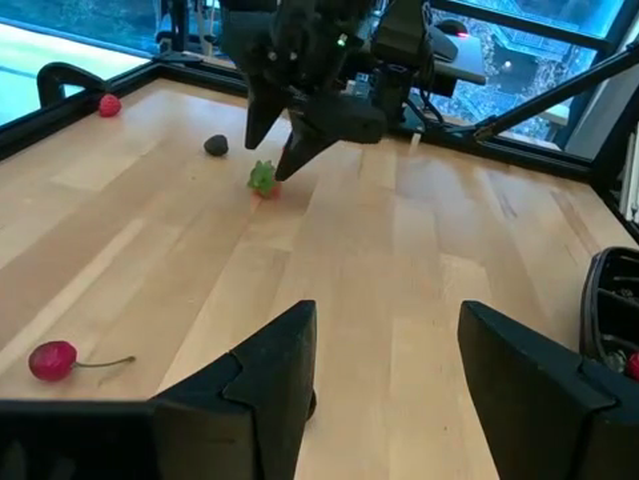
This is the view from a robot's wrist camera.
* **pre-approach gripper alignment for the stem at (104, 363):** Left by 15.2 cm; down by 10.0 cm.
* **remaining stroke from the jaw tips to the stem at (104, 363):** 12.0 cm.
